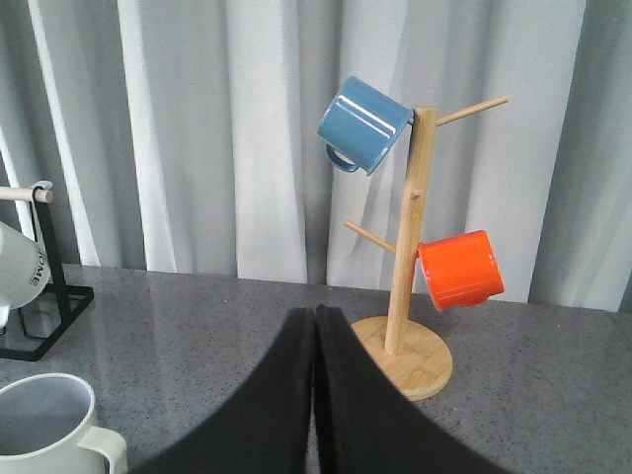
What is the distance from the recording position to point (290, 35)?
55.5cm

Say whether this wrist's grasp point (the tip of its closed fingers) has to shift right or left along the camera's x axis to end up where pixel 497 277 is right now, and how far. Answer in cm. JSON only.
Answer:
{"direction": "right", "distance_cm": 18.0}

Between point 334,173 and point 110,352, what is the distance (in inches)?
13.60

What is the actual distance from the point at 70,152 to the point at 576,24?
61.5cm

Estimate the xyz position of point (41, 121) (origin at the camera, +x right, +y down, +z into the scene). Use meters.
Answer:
(-0.364, -0.139, 0.660)

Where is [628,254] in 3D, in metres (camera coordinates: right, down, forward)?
(0.404, 0.037, 0.629)

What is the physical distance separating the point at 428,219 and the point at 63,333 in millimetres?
483

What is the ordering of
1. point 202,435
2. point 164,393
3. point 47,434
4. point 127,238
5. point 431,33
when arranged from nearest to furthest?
point 202,435
point 47,434
point 164,393
point 431,33
point 127,238

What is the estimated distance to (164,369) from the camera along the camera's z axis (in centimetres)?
53.9

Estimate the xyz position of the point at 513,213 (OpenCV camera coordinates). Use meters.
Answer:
(0.252, -0.015, 0.614)

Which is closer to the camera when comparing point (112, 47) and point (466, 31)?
point (466, 31)

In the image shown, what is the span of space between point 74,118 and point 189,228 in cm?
20.6

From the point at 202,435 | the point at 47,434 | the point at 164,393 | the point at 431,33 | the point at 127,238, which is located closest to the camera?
the point at 202,435

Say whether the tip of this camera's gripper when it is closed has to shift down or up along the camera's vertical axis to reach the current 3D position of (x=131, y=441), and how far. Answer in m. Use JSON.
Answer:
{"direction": "down", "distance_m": 0.167}

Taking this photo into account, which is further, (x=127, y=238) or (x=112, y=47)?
(x=127, y=238)

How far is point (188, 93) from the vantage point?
0.63m

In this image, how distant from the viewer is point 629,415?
19.66 inches

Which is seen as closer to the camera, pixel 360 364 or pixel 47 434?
pixel 360 364

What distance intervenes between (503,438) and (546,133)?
1.091 feet

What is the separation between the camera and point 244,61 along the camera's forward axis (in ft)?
1.91

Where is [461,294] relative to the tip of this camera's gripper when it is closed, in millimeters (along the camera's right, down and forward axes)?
(148, 38, 377)

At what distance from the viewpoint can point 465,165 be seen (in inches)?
24.61

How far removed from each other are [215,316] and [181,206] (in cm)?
16.6

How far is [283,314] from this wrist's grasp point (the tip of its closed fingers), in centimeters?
52.8

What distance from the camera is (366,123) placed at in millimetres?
433

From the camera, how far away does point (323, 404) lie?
82mm

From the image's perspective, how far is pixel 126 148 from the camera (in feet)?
2.22
